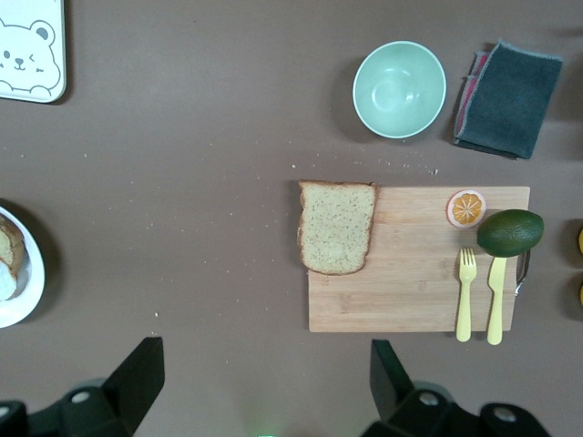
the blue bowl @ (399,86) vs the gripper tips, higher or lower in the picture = higher
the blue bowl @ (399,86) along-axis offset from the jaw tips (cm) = 35.0
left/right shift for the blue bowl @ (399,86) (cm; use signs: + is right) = +16.1
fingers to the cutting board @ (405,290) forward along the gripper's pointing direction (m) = 0.385
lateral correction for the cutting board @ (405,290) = right
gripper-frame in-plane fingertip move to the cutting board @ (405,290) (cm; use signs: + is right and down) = +19.3, +9.8
